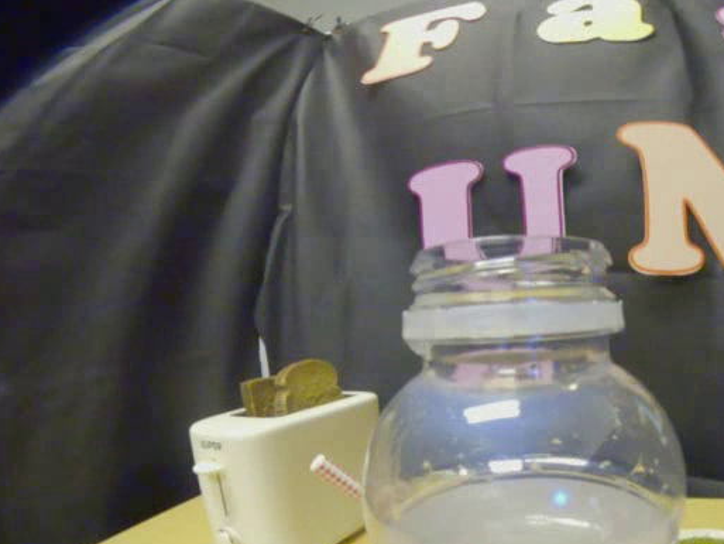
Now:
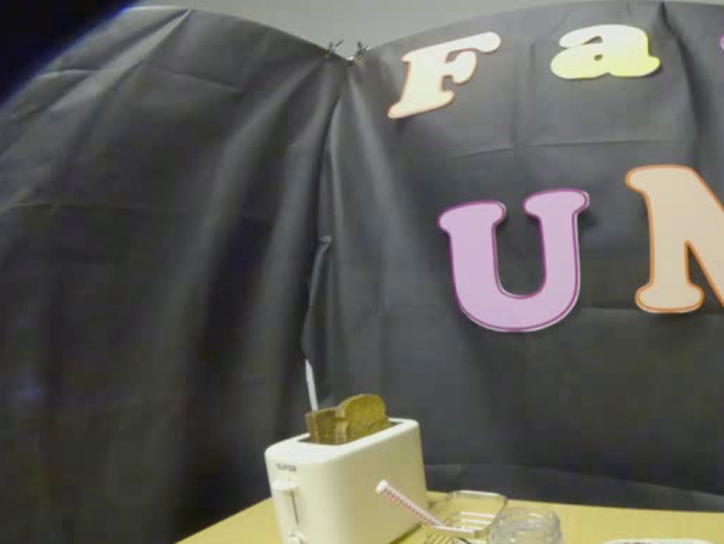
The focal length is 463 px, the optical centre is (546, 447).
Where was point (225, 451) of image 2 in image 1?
[164, 440]
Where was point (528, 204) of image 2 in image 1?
[508, 161]
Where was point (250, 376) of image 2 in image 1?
[195, 355]
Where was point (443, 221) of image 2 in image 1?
[414, 183]
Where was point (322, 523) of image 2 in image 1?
[255, 514]
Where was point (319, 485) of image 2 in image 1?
[249, 466]
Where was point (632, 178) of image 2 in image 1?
[625, 133]
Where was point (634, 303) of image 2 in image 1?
[626, 264]
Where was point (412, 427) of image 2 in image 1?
[368, 400]
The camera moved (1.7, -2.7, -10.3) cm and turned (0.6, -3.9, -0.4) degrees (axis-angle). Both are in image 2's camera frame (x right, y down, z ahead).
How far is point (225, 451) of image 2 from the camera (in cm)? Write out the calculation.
Same point in image 1: (164, 440)
Lens distortion: too large to triangulate
Estimated depth ≈ 76.8 cm
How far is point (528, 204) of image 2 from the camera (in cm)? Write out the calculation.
Same point in image 1: (508, 161)
Lens distortion: too large to triangulate
Estimated depth ≈ 75.8 cm
